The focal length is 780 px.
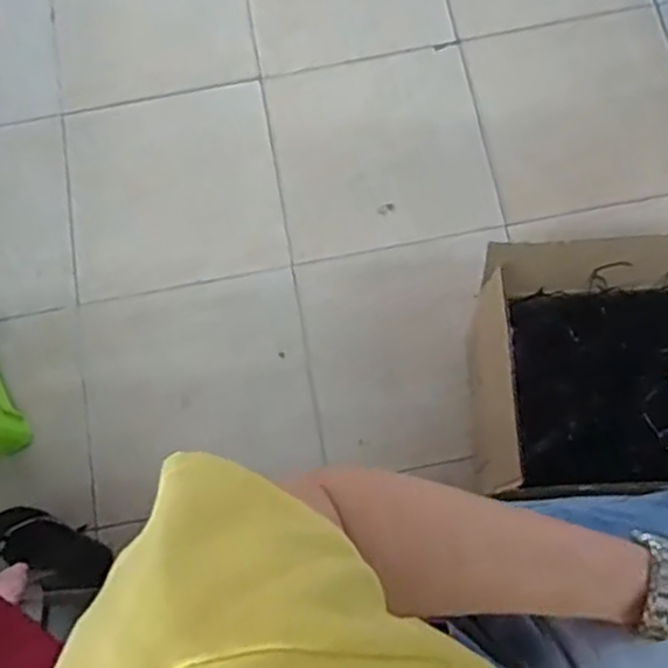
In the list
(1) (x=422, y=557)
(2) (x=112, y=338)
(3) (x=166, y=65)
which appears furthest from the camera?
(3) (x=166, y=65)

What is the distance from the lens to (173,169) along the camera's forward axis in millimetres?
1474

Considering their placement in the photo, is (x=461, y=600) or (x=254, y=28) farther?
(x=254, y=28)

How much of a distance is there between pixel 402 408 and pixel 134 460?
47.6cm

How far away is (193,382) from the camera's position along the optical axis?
1.406 meters

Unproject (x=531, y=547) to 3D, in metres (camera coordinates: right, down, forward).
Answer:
(0.098, 0.105, 0.389)

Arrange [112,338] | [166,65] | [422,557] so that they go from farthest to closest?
[166,65] → [112,338] → [422,557]

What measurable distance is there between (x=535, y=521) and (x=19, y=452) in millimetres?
1127

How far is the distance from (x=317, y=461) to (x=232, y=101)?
71.1 centimetres

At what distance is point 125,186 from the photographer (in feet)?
4.841

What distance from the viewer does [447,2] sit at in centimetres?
155.2

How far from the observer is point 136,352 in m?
1.412

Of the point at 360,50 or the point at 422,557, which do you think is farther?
the point at 360,50

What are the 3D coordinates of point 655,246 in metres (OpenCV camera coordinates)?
(0.446, -0.121, 1.063)

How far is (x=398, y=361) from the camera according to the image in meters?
1.384

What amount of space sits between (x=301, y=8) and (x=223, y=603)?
155.4 centimetres

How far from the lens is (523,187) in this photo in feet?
5.130

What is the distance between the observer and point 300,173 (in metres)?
1.463

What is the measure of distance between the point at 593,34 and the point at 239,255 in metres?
0.813

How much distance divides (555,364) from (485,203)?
1.500 feet

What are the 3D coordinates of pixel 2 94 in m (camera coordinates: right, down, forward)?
(-0.663, -0.483, 1.563)

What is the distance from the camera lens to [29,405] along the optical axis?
1.353 meters

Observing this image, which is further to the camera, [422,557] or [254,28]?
[254,28]
